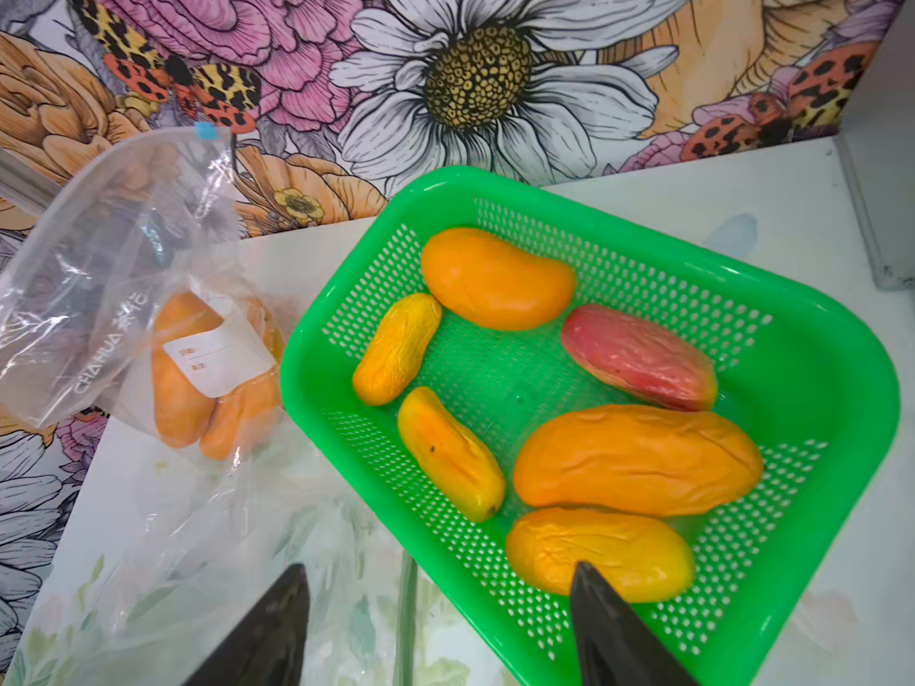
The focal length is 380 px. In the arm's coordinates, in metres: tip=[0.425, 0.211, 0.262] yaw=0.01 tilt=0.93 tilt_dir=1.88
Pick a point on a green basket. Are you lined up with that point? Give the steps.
Green basket: at (850, 332)
Where the gripper would land if lowered straight down: (545, 553)
Gap right in the image ≈ 0.178 m
Gap up in the image ≈ 0.106 m
Image right, in the arm's axes = (cos(yaw), sin(yaw)) = (cos(0.01), sin(0.01)) = (1.000, 0.010)
Image up, in the arm's axes = (-sin(yaw), cos(yaw)) = (-0.010, 1.000)
Move = gap right × image right + gap up × image up = 0.178 × (1.000, 0.010) + 0.106 × (-0.010, 1.000) = (0.177, 0.108) m
Target = tip + move = (0.425, 0.211) + (0.177, 0.108) = (0.602, 0.319) m
Distance to move = √(0.177² + 0.108²) = 0.207 m
Lined up (within 0.02 m)? 0.207 ≥ 0.02, so no
